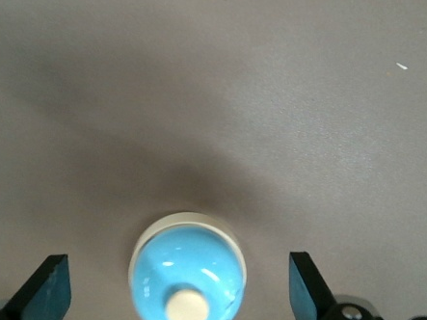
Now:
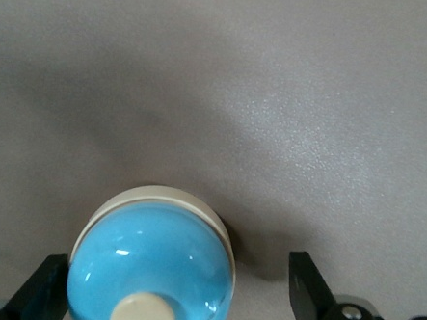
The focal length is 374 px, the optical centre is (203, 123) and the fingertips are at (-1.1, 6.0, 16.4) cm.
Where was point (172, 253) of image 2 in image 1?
[202, 261]
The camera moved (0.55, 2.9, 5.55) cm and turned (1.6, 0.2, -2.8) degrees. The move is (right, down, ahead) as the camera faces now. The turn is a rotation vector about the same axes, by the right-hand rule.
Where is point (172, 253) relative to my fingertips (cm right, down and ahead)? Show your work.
Match in image 1: (202, 261)
Lens distortion: small
With the camera's turn undone = (202, 261) rotated by (-1.6, -0.2, 2.8) degrees = (194, 273)
Disparity in x = 194 - 172 = 22 px
Pixels from centre = 194 - 203 = -9 px
Depth = (focal length * move right - pixels from centre * move ahead) / disparity = (374 * 0.55 - (-9) * 5.55) / 22 = (205.7 - (-49.95)) / 22 = 255.65 / 22 = 11.6 cm
Right of the camera = (x - centre x) * depth / focal length = (172 - 203) * 11.6 / 374 = -1.0 cm
Down from the camera = (y - centre y) * depth / focal length = (253 - 123) * 11.6 / 374 = 4.0 cm
From the fingertips = (right, down, depth) - fingertips = (-1.0, 4.0, 11.6) - (-1.1, 6.0, 16.4) = (0.1, -2.0, -4.8) cm
Between the fingers? no
